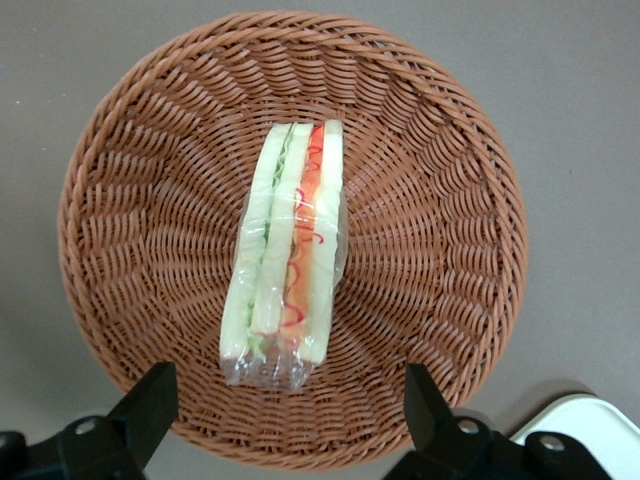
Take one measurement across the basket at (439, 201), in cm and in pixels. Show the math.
Physical size: about 28.9 cm
Opposite edges: (59, 241), (526, 241)
Size in pixels = 526 - 59 = 467 px
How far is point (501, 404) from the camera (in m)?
0.310
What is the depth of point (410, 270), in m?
0.277
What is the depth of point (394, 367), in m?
0.288
